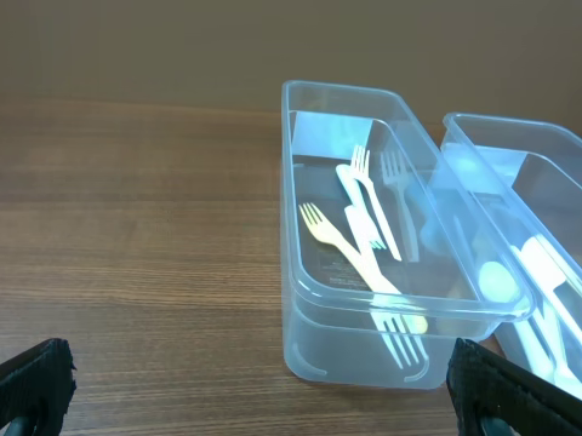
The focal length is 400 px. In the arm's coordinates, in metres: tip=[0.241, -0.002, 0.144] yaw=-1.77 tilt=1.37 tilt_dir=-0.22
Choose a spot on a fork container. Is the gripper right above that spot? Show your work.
Fork container: pixel (311, 327)
Going straight down, the gripper lands: below the picture
Error right in the picture: about 0.037 m
Error up in the picture: about 0.083 m
Picture right, in the arm's axes = (cos(yaw), sin(yaw)) = (cos(-1.77), sin(-1.77)) = (-0.198, -0.980)
Picture up, in the arm's axes = (-sin(yaw), cos(yaw)) = (0.980, -0.198)
Move = error right * picture right + error up * picture up = 0.037 * (-0.198, -0.980) + 0.083 * (0.980, -0.198) = (0.074, -0.053) m
Target = tip + move = (0.241, -0.002) + (0.074, -0.053) = (0.315, -0.055) m
Length of the move = sqrt(0.074^2 + (-0.053)^2) = 0.091 m
Lined up (within 0.02 m)? 0.091 >= 0.02, so no
